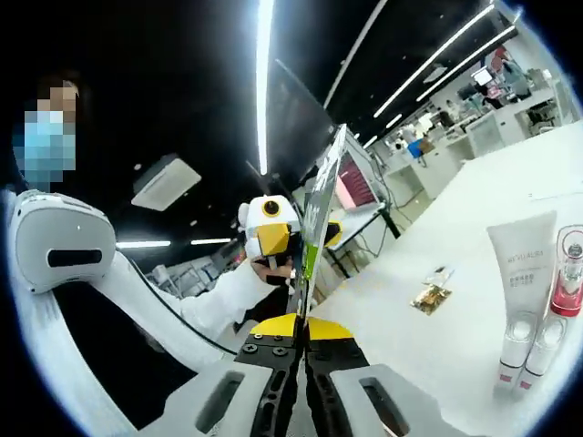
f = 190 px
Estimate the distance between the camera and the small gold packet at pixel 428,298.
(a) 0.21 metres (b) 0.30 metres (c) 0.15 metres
(b)
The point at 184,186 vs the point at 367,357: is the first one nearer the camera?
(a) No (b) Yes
(a)
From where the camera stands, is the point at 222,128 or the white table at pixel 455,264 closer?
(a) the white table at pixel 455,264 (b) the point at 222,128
(a)
